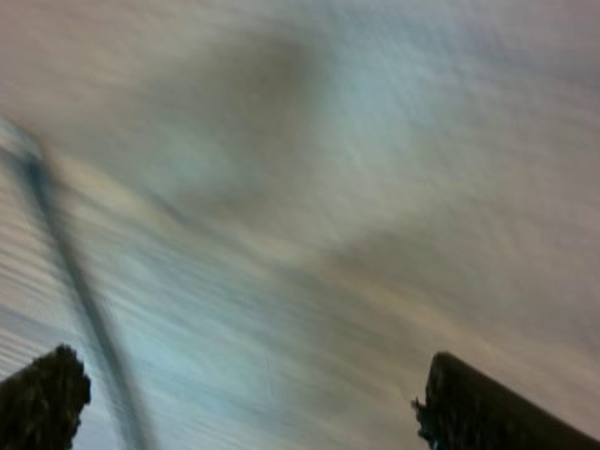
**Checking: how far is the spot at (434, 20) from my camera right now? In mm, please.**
146 mm.

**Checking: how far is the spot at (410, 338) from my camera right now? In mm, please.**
172 mm.

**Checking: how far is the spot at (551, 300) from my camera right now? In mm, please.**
171 mm.

